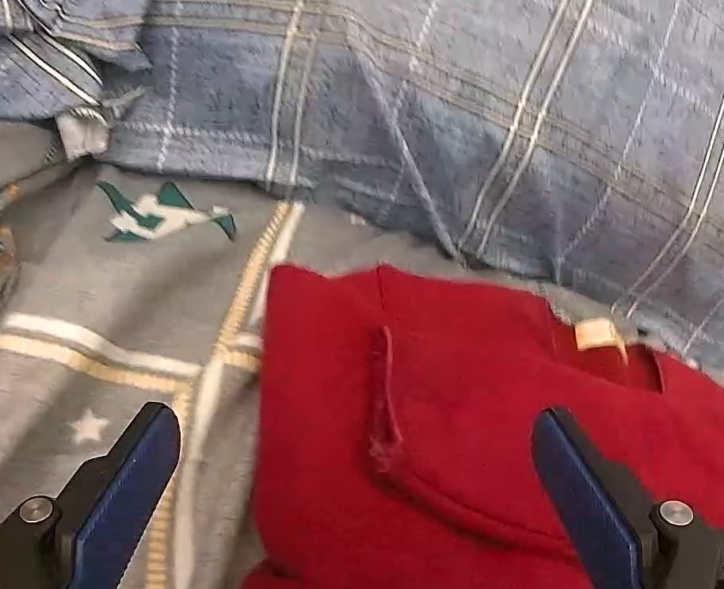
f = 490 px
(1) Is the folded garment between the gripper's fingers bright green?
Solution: No, the folded garment is red.
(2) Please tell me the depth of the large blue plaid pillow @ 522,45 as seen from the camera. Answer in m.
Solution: 0.256
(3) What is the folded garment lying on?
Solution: A grey patterned cloth
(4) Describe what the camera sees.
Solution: A folded red garment lies on a grey cloth patterned with stars, stripes and a green and white plane-like shape. Blue plaid fabric fills the area behind it. Two gripper fingers with blue pads reach in from the lower corners.
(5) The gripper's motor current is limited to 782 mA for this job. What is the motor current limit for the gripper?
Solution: The gripper's motor current limit is 782 mA.
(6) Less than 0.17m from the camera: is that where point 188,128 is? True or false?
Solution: false
